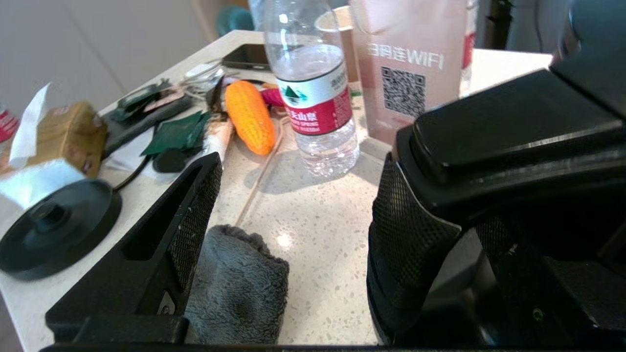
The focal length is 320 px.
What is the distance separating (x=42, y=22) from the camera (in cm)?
127.3

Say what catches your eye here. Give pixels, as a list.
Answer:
- water bottle (313,93)

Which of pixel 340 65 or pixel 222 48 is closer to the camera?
pixel 340 65

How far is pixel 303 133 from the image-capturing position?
300 mm

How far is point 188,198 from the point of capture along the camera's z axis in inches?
3.99

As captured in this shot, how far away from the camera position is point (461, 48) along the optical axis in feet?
0.721

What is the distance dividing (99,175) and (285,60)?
13.79 inches

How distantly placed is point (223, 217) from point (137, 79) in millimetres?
1604

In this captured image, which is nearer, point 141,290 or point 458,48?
point 141,290

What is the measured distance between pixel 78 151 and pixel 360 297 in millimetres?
413

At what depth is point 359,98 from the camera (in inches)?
17.16

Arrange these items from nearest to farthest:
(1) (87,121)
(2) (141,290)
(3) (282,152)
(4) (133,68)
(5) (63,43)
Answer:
1. (2) (141,290)
2. (3) (282,152)
3. (1) (87,121)
4. (5) (63,43)
5. (4) (133,68)

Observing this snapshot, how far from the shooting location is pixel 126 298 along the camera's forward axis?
0.232ft

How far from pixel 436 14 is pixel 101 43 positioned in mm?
1703

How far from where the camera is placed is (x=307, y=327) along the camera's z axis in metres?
0.236

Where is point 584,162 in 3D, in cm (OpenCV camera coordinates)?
(6.5, -0.5, 7.4)

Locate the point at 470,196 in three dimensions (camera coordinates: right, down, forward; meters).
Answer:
(0.039, 0.004, 0.078)

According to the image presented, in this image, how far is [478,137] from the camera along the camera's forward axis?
0.081 meters
